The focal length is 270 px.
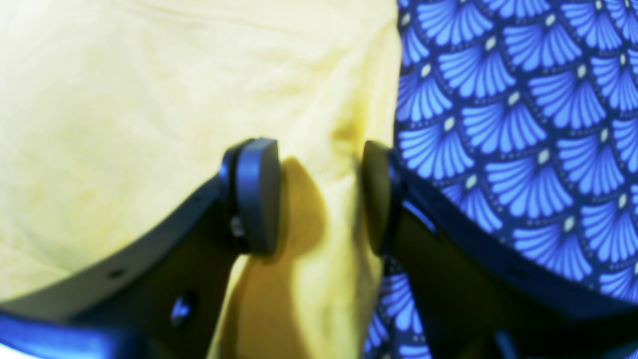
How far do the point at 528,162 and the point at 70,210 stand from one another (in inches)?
8.53

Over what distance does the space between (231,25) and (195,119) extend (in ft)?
0.18

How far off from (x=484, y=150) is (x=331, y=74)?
3.06 inches

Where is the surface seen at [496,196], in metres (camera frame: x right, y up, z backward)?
(0.076, -0.007, -0.117)

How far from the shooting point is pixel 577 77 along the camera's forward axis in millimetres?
121

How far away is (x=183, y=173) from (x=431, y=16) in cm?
14.4

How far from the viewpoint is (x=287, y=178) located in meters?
0.11

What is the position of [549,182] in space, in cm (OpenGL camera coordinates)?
(9.8, -0.1, -11.5)

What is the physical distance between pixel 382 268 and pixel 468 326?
1.76 inches

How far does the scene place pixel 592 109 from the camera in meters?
0.12

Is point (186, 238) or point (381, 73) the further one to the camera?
point (381, 73)

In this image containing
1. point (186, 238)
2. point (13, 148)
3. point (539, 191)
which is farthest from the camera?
point (13, 148)

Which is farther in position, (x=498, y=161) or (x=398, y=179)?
(x=498, y=161)

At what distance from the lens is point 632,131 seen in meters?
0.12

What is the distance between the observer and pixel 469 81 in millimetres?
126

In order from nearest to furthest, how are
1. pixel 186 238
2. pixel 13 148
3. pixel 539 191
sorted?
1. pixel 186 238
2. pixel 539 191
3. pixel 13 148

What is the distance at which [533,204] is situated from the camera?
11.5 centimetres

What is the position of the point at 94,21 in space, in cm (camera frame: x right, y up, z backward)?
(-12.5, 8.8, -15.0)

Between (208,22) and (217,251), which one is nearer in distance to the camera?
(217,251)

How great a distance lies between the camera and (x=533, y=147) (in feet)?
0.39

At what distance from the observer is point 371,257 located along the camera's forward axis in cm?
10.5

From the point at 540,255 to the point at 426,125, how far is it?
71mm

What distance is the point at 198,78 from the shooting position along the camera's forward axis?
5.59 inches
